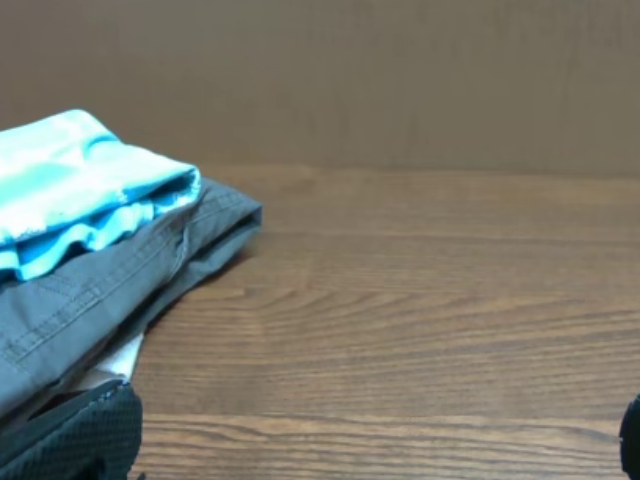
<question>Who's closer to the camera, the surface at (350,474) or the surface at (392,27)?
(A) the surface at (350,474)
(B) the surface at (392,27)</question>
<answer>(A) the surface at (350,474)</answer>
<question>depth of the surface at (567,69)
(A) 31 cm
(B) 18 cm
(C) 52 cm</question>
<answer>(C) 52 cm</answer>
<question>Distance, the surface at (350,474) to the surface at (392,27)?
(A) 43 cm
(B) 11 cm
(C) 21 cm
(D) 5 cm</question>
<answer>(A) 43 cm</answer>
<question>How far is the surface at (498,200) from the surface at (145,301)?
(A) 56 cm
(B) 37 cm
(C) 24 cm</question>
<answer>(B) 37 cm</answer>
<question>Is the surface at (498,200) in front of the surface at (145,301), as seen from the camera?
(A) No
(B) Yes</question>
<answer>(A) No</answer>
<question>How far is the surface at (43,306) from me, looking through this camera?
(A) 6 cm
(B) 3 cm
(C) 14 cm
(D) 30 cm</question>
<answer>(D) 30 cm</answer>
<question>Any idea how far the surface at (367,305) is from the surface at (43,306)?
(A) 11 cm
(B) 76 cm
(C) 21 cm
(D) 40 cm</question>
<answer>(C) 21 cm</answer>
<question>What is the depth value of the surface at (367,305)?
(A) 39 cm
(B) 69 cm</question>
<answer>(A) 39 cm</answer>
